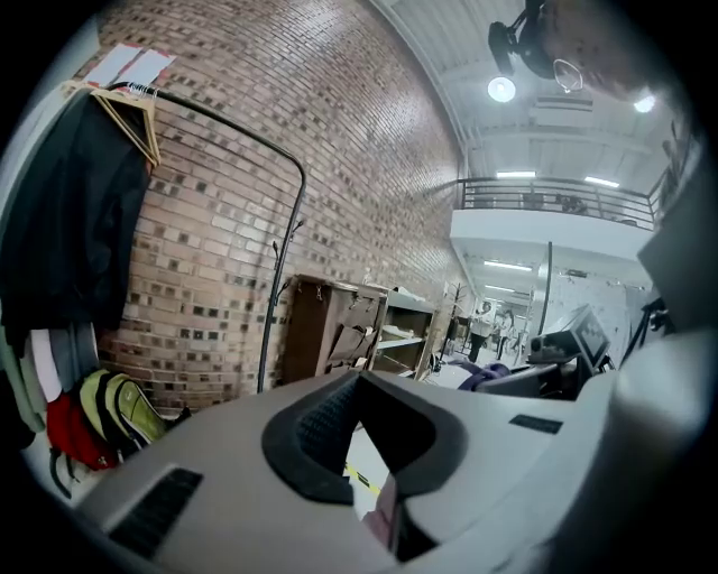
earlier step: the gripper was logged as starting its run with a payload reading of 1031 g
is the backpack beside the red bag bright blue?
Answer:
no, that backpack is yellow-green with dark trim.
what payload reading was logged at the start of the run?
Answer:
the payload reading was 1031 g.
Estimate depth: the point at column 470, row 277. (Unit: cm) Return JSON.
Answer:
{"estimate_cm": 537}
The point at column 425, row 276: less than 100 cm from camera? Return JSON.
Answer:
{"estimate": false}
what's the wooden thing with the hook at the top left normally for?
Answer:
it's a hanger, used for hanging up clothes.
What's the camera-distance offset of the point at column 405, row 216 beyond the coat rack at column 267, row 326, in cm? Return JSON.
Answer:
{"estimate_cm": 113}
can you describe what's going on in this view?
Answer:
it's a fisheye view of a big indoor space with a tall brick wall on the left and a railed upper level at the back. clothes hang from a black rail with bags below, and there are shelves further along the wall. part of the gripper fills the bottom of the view, and there's some equipment off to the right.
